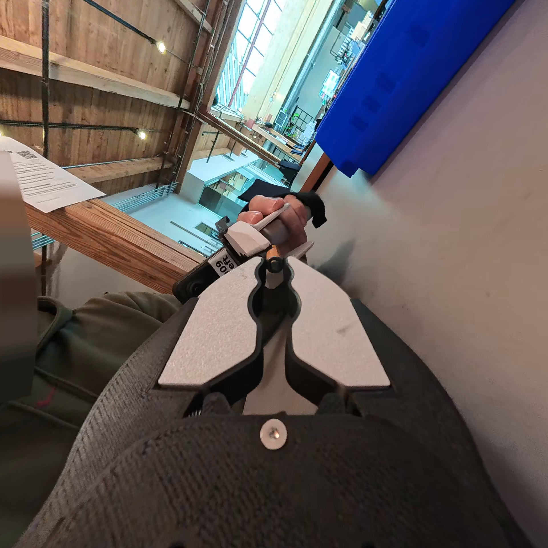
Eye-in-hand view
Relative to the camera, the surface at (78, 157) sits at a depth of 3247 mm.
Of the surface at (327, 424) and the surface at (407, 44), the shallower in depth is the surface at (327, 424).
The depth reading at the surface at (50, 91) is 2489 mm.
